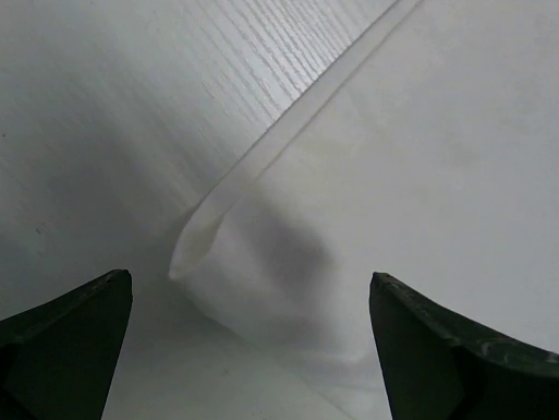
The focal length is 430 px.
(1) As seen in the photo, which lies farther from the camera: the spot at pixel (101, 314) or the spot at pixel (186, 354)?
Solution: The spot at pixel (186, 354)
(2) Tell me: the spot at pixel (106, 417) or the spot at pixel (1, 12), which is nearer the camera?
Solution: The spot at pixel (1, 12)
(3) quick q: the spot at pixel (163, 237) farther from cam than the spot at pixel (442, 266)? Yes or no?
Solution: No
